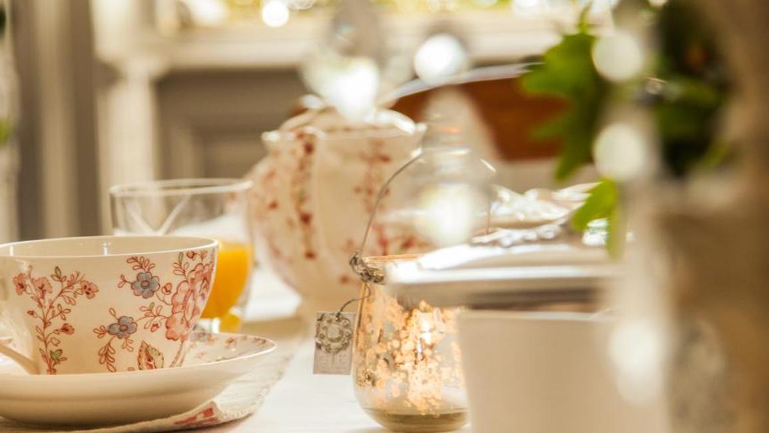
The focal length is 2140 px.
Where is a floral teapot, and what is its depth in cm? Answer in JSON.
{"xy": [329, 198], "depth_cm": 143.5}
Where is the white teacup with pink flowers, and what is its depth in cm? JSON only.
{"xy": [94, 300], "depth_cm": 107.7}
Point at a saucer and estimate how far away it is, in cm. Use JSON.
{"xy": [95, 386], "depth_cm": 105.4}
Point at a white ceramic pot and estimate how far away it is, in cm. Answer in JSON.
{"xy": [564, 414], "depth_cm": 90.1}
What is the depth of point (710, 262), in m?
0.701
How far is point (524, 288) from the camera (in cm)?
90.7
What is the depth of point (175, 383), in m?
1.062
